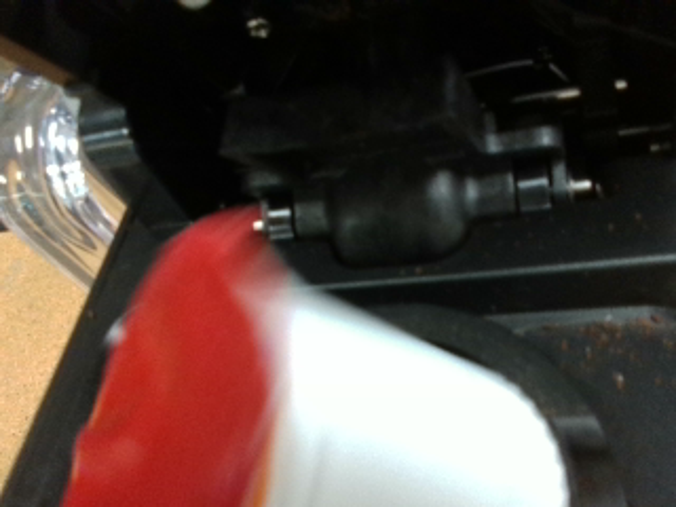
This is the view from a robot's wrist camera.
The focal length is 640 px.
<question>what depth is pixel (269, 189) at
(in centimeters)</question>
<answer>11.1 centimeters</answer>
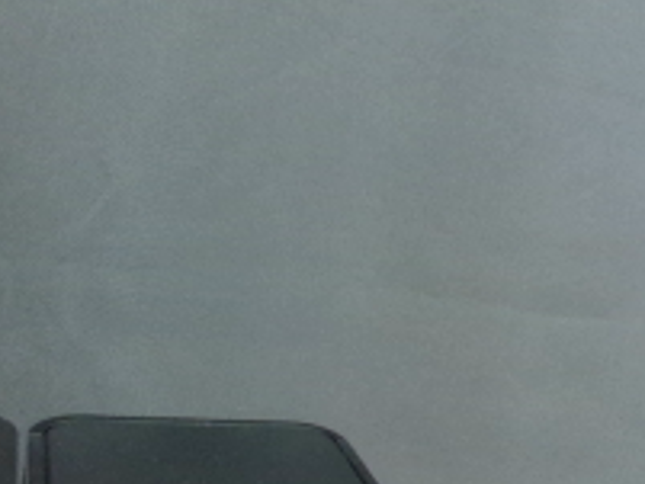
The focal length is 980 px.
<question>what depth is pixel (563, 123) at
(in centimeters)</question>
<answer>60.2 centimeters</answer>
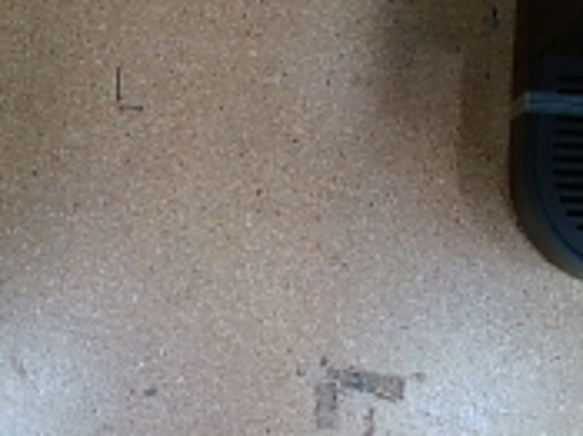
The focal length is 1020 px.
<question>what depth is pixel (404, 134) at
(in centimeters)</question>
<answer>53.2 centimeters</answer>
